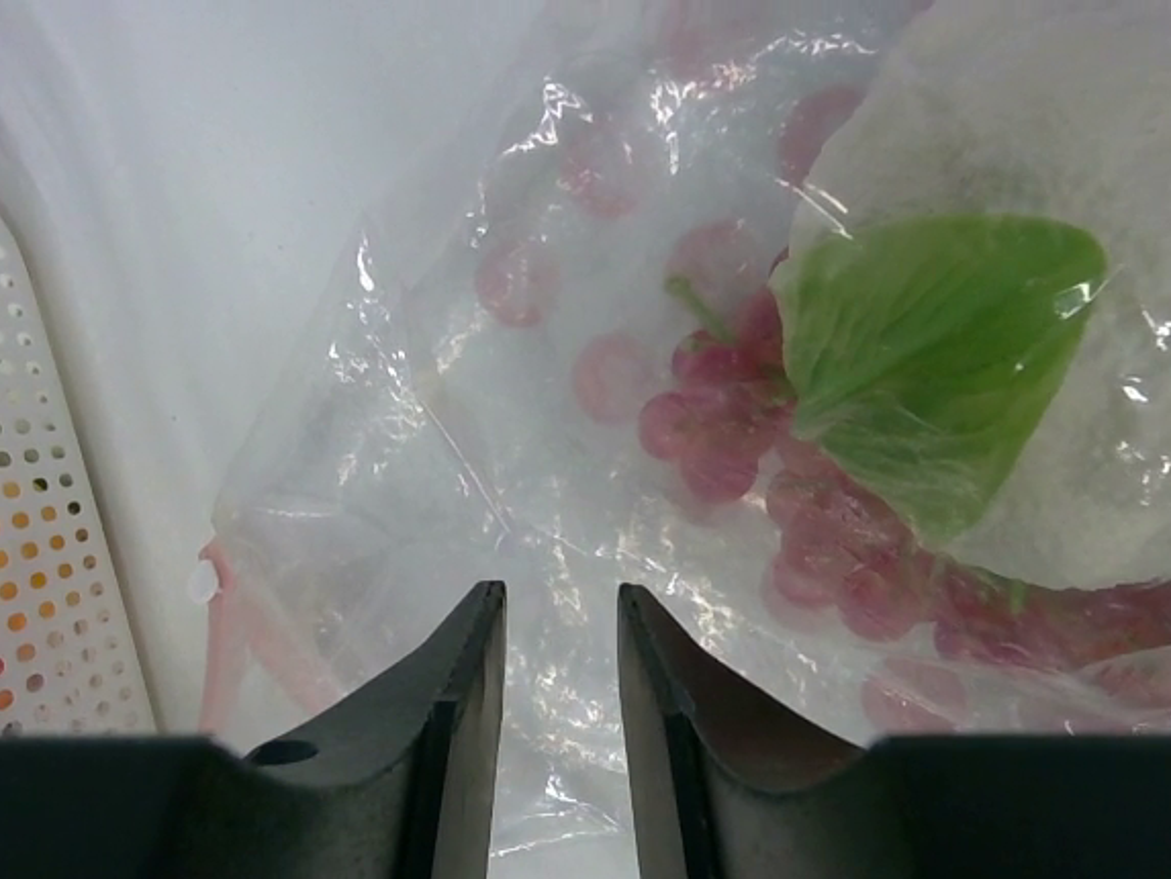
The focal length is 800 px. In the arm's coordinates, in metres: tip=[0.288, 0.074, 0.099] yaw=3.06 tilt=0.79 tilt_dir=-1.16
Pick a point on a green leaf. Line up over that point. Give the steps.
Green leaf: pixel (934, 328)
Spot straight below the gripper: (692, 514)
Offset right in the picture: about 0.061 m
Offset up in the picture: about 0.049 m
Picture right, in the arm's axes = (cos(yaw), sin(yaw)) = (cos(3.06), sin(3.06)) = (-0.997, 0.082)
Picture up, in the arm's axes = (-sin(yaw), cos(yaw)) = (-0.082, -0.997)
Move = offset right * picture right + offset up * picture up = 0.061 * (-0.997, 0.082) + 0.049 * (-0.082, -0.997) = (-0.065, -0.044) m
Target = tip + move = (0.288, 0.074) + (-0.065, -0.044) = (0.223, 0.030) m
Distance to move = sqrt((-0.065)^2 + (-0.044)^2) = 0.078 m
Lined up to begin with (within 0.02 m)? 0.078 >= 0.02, so no
